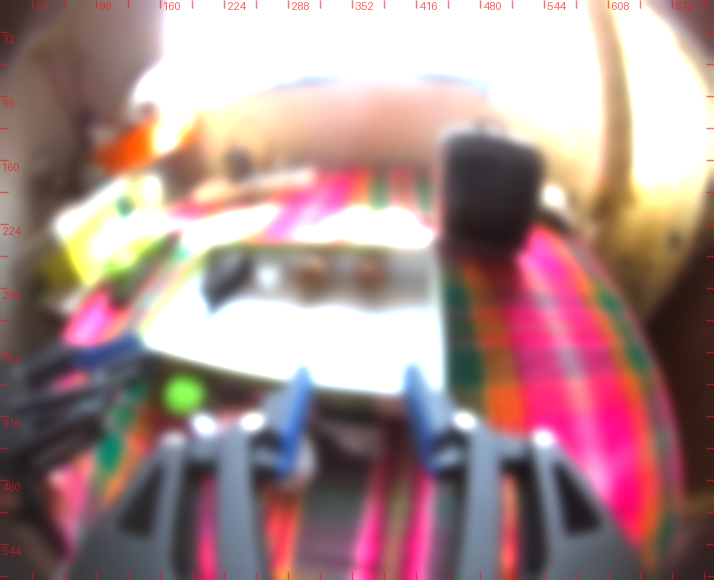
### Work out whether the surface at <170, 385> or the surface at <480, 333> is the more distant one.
The surface at <480, 333>.

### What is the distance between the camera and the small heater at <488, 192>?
227 mm.

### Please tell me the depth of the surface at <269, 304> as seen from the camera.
244 mm.

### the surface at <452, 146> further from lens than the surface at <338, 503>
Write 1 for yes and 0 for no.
1

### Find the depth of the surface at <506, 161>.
202 mm.

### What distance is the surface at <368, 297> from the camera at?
241 mm.

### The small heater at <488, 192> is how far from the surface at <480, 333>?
135 mm.

